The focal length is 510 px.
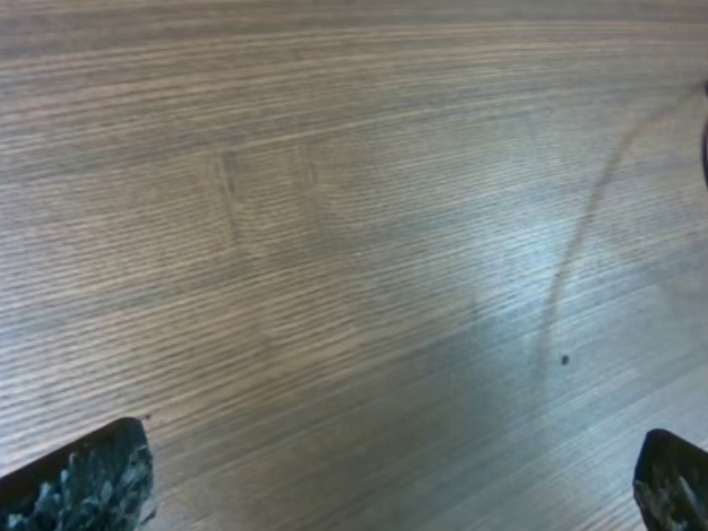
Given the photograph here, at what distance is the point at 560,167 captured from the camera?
0.28m

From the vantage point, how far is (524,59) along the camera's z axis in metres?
0.28

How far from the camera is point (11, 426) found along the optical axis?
7.03 inches

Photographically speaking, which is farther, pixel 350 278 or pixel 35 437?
pixel 350 278

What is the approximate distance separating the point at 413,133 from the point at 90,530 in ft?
0.68

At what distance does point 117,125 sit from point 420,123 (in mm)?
132

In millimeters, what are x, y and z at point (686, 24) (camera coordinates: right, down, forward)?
(238, -173, 344)

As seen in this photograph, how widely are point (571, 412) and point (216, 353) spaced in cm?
19.3

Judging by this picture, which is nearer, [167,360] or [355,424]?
[167,360]

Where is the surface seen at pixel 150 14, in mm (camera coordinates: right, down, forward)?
(-78, -98, 206)

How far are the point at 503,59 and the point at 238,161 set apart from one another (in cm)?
15.9

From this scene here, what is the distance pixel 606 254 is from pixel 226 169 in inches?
8.67

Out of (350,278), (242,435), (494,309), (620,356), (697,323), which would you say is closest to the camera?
(242,435)

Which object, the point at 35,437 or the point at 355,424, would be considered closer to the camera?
the point at 35,437

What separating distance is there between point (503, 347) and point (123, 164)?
0.627 ft

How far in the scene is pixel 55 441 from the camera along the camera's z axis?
0.599ft

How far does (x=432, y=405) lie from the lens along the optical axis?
9.43 inches

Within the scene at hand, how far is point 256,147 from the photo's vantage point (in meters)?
0.22

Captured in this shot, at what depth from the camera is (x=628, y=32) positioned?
0.32m

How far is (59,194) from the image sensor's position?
189 millimetres

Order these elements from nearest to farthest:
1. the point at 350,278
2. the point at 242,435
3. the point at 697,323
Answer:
the point at 242,435 → the point at 350,278 → the point at 697,323

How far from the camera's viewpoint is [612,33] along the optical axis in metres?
0.31

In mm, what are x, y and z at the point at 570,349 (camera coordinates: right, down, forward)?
(121, 47, 276)
